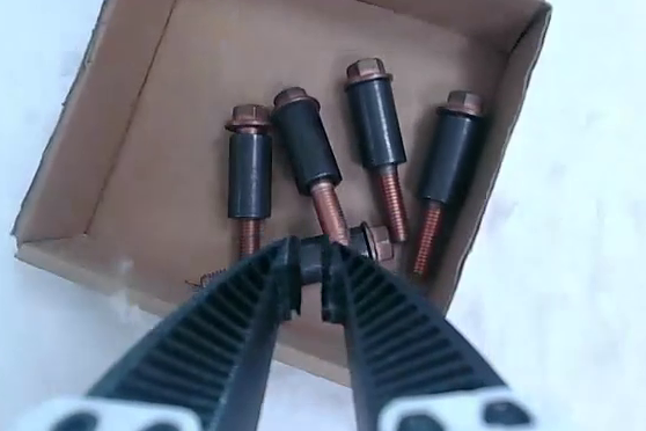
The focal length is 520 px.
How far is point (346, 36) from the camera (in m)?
0.227
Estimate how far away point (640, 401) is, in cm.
20.0
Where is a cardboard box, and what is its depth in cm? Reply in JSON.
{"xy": [235, 4], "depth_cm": 23.5}
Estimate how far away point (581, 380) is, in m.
0.203
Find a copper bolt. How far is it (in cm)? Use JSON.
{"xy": [433, 209], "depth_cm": 19.9}
